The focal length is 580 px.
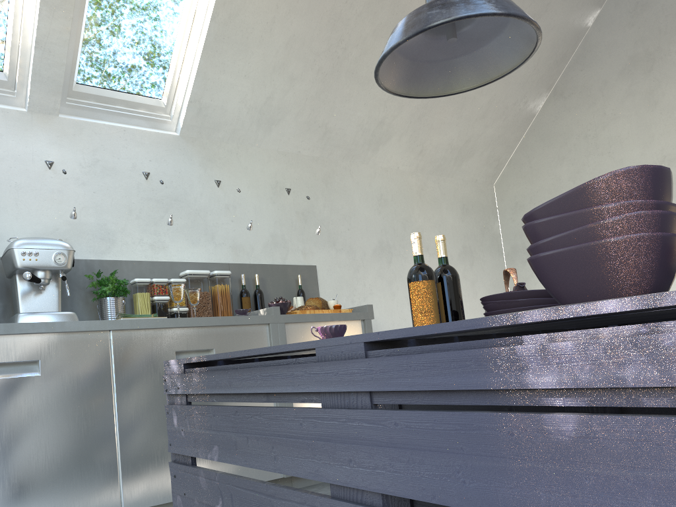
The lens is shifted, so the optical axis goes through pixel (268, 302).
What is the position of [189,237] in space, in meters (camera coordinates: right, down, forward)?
(-0.51, -0.44, 3.87)

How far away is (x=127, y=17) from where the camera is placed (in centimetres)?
348

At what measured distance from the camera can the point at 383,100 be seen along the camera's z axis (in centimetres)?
453

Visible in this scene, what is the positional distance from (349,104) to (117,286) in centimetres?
235

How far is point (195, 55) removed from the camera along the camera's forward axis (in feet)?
12.2

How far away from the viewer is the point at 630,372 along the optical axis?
0.58m

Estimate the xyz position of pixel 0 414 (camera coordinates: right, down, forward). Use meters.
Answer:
(-1.21, 0.51, 2.61)

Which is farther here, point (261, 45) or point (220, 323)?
point (261, 45)

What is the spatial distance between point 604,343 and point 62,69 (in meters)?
3.43

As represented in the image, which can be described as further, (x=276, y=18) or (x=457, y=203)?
(x=457, y=203)

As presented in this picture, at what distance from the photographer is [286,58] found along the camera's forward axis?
393 cm

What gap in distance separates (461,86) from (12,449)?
2355 mm

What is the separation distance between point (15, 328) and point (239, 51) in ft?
7.51

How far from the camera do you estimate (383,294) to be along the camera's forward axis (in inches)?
188

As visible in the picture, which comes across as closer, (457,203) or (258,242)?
(258,242)

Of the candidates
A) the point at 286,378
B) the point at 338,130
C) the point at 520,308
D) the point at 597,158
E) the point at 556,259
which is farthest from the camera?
the point at 597,158

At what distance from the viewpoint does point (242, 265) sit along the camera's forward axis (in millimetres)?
4054

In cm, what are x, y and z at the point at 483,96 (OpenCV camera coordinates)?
(189, -178, 498)

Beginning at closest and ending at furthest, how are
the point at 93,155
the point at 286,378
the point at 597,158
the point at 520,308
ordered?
the point at 286,378
the point at 520,308
the point at 93,155
the point at 597,158

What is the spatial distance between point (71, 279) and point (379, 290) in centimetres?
249

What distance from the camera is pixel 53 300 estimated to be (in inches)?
122

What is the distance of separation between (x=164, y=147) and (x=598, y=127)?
3.75 meters

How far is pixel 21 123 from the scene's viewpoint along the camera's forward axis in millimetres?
3379
